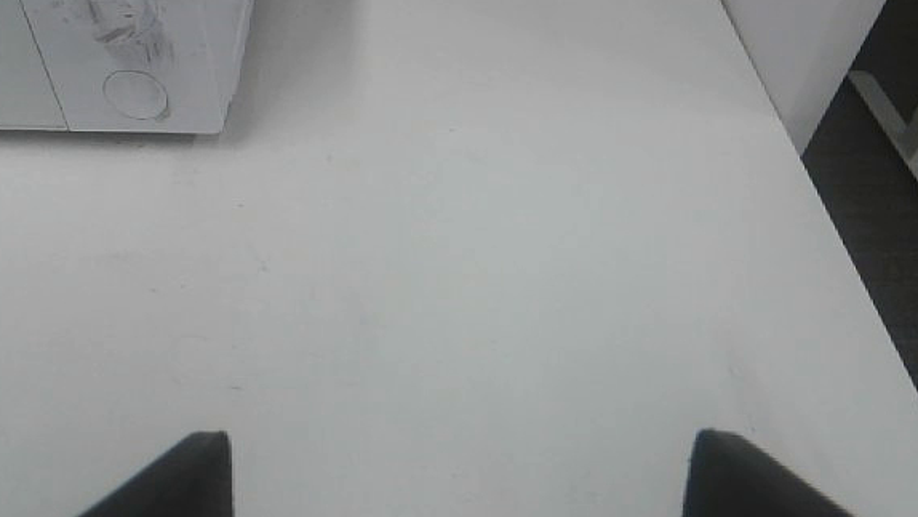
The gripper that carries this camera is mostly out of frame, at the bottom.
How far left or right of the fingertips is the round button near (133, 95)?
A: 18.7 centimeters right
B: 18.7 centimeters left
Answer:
B
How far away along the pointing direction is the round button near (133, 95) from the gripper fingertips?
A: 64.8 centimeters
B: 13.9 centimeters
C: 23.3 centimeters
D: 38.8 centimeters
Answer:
D
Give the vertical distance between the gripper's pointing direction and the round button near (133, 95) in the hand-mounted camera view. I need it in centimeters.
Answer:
0.5 centimeters up.
